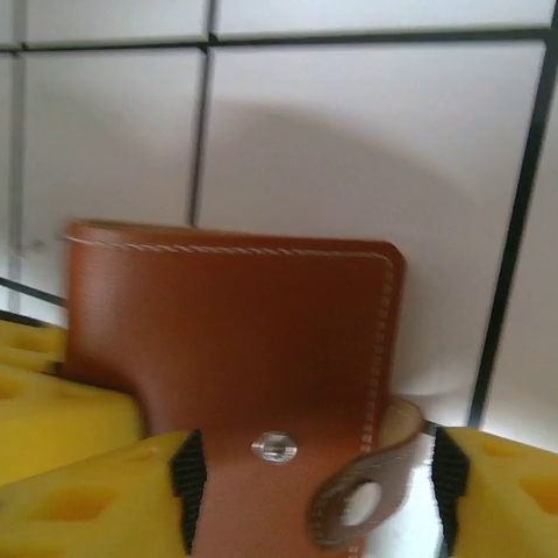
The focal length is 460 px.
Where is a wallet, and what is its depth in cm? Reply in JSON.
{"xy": [252, 340], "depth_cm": 10.3}
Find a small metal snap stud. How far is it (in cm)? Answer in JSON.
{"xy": [276, 446], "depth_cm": 11.2}
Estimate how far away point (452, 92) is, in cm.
11.3
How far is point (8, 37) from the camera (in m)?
0.190
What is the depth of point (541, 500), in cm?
7.2
